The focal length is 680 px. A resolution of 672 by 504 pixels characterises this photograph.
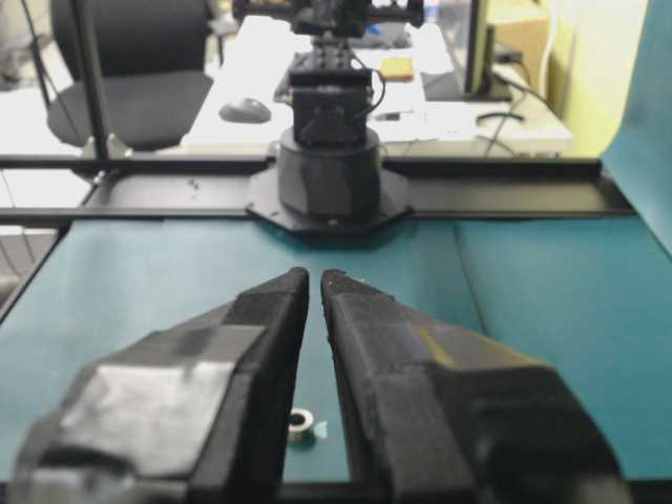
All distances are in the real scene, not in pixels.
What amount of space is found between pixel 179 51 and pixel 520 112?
4.281 feet

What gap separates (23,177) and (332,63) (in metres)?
0.75

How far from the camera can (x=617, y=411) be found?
0.53 m

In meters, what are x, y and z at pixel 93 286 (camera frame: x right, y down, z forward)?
(-0.232, 0.024, 0.666)

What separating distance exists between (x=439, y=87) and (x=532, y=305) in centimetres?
67.2

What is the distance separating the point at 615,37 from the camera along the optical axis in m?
1.70

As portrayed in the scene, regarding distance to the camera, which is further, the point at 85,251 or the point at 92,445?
the point at 85,251

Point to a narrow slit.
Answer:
(316, 275)

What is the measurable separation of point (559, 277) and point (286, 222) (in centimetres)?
29.1

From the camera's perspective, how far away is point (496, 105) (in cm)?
114.5

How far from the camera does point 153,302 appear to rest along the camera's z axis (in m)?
0.65

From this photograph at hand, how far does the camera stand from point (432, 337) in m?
0.10

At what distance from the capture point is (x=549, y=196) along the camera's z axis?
0.85m

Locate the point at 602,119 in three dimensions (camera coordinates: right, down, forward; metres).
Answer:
(0.714, -0.377, 1.802)

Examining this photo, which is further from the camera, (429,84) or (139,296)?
(429,84)

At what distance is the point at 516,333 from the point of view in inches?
24.07

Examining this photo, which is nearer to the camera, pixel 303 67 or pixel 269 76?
pixel 303 67

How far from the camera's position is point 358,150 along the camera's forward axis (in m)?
0.70
